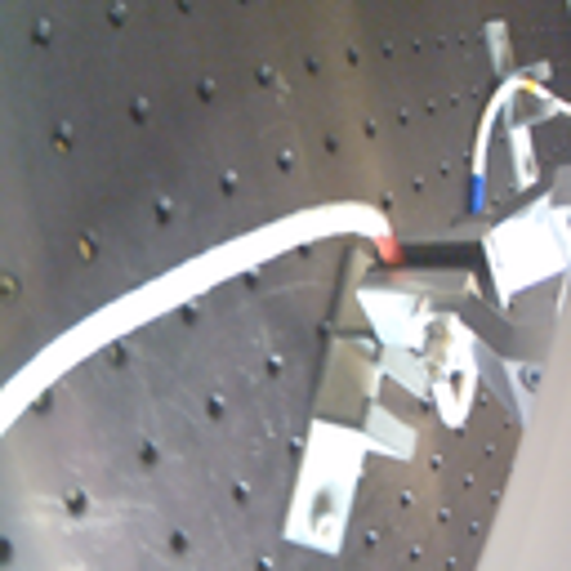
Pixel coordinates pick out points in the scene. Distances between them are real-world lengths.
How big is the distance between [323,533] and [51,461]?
0.099 m

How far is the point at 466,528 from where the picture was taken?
23.7 cm

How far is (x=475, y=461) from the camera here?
24.2 centimetres

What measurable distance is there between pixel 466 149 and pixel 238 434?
6.83 inches

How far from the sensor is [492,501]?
0.845 feet

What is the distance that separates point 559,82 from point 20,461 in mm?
426

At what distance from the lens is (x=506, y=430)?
26.5 centimetres

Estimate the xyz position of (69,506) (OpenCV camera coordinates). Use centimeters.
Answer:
(-6.0, 4.6, 12.1)

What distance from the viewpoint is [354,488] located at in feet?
0.608

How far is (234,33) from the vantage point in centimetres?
15.8

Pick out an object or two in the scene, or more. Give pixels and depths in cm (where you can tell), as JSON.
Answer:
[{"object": "cable", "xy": [202, 278]}, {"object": "grey bracket", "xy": [359, 412], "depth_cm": 15.4}]

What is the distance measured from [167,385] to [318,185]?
0.081m

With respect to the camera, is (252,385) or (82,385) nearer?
(82,385)

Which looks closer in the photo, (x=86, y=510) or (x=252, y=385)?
(x=86, y=510)

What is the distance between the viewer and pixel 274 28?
168 mm

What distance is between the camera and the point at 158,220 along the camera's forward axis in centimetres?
14.1

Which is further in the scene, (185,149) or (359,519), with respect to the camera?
(359,519)

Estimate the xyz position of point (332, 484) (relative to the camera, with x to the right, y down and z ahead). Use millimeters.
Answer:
(19, 56, 174)
